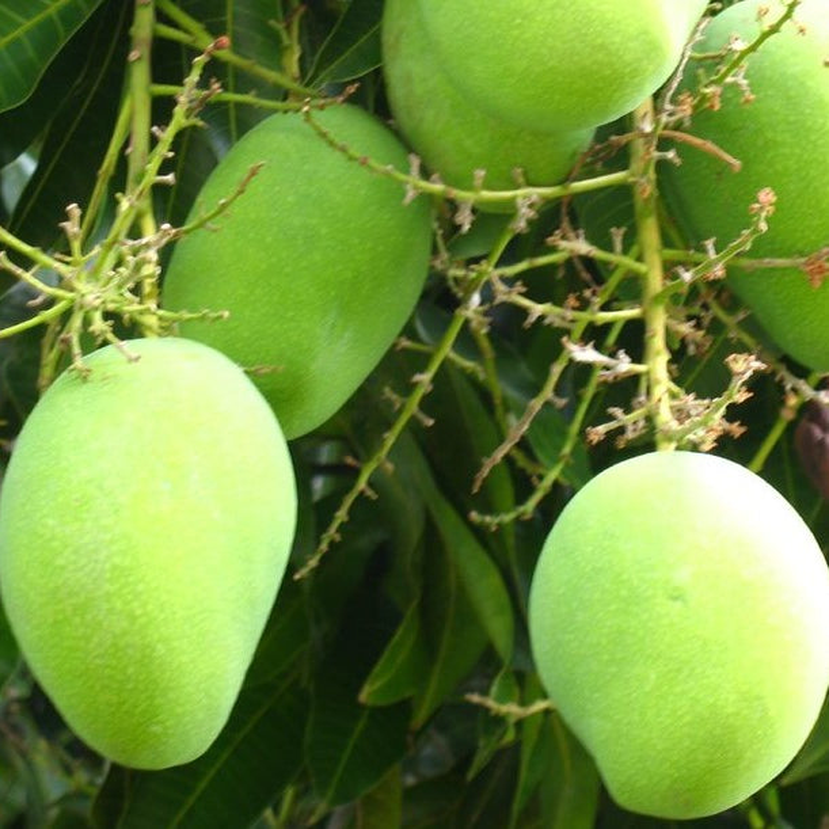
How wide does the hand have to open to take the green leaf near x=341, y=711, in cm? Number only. 4.1
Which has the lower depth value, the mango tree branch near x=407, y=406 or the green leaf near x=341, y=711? mango tree branch
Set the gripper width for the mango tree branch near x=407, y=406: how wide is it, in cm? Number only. 0.5
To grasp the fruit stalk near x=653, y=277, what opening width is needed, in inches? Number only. 0.3
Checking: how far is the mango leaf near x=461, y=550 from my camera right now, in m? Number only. 0.982
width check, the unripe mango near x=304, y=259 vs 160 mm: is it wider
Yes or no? no
